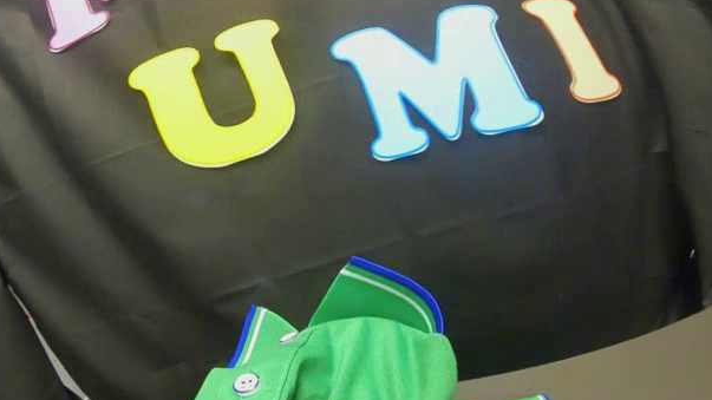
(1) Along the viewing direction, how far away is the point at x=152, y=320?
Solution: The point at x=152, y=320 lies at roughly 69.1 centimeters from the camera.
(2) Estimate the camera's range to the point at x=106, y=289.
Solution: The z-distance from the camera to the point at x=106, y=289 is 66.1 centimeters.
(3) From the camera, how far is the point at x=247, y=273?
Solution: The photo places the point at x=247, y=273 at a depth of 73.3 centimeters.
(4) What is the depth value of the point at x=201, y=334?
Solution: Measured from the camera, the point at x=201, y=334 is 71.7 centimeters away.
(5) Please determine how far apart the point at x=181, y=267 and the point at x=201, y=334 are.
Solution: In the real scene, the point at x=181, y=267 and the point at x=201, y=334 are separated by 17.5 centimeters, point to point.
